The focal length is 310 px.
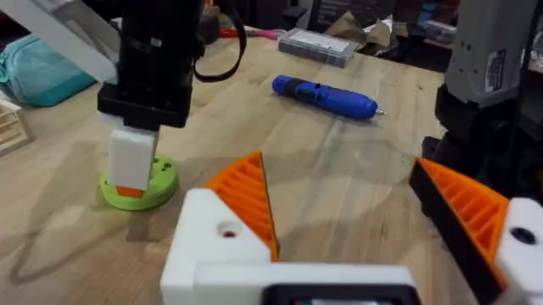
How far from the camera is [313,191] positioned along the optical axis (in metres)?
0.415

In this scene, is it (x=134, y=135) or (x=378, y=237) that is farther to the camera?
(x=378, y=237)

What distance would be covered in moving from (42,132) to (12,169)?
0.083 m

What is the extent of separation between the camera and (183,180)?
15.86 inches

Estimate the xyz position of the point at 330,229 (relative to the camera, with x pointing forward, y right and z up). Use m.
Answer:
(0.366, 0.073, -0.087)

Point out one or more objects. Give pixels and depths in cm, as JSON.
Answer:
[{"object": "blue screwdriver", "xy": [325, 96], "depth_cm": 57.0}]

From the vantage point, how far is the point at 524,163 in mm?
359

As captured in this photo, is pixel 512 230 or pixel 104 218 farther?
pixel 104 218

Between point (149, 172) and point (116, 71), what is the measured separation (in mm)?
89

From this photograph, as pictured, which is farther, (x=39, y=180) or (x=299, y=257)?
(x=39, y=180)

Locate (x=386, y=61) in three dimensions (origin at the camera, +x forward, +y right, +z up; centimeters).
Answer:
(86.5, 32.9, 26.4)

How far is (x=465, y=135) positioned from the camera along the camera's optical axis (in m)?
0.358

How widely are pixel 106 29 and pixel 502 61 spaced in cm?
37.2

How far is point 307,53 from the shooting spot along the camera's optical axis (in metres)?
0.804

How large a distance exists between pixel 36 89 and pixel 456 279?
627mm

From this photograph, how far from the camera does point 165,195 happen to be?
14.29 inches

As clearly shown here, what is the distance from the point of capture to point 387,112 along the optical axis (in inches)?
24.42

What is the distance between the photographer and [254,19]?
1708 mm
